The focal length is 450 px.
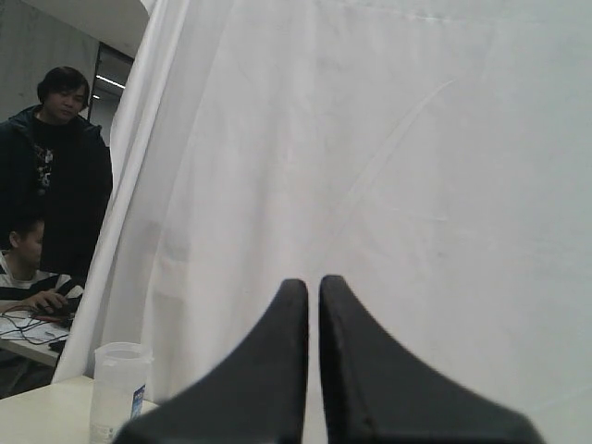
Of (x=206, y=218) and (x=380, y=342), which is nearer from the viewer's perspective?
(x=380, y=342)

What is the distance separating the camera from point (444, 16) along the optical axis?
0.79 meters

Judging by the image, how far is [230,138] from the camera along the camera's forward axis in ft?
3.04

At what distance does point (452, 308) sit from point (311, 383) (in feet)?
0.93

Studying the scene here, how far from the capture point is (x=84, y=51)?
15.772ft

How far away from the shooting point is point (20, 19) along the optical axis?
432.7 cm

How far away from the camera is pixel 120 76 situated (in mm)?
5120

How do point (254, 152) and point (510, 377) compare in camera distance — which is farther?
point (254, 152)

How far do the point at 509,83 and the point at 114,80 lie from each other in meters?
5.06

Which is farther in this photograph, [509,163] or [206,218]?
[206,218]

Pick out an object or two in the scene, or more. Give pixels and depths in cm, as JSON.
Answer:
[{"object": "standing person", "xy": [60, 139], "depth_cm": 173.6}, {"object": "seated person", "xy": [23, 264], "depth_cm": 191.4}]

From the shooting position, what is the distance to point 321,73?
2.816 ft

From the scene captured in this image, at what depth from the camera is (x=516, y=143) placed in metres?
0.71

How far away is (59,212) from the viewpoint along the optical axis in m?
1.70

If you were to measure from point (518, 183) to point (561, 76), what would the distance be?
17.4 cm

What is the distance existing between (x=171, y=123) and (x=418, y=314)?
0.64m

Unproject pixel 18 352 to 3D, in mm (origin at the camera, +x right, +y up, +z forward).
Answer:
(-720, -388, 1201)

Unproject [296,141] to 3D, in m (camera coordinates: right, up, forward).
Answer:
(0.003, 0.118, 0.863)
